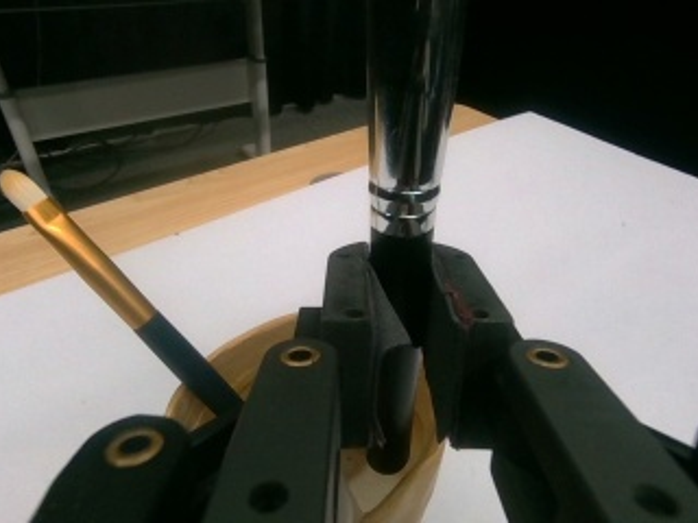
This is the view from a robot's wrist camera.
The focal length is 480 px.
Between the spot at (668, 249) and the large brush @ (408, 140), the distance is 32 cm.
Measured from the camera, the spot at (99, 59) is 137 cm away.
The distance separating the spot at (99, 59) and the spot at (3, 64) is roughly 24 cm.
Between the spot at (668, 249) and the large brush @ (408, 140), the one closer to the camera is the large brush @ (408, 140).
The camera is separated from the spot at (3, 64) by 124 cm.
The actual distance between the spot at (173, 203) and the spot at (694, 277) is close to 37 cm.
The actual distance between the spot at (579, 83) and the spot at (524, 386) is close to 105 cm.
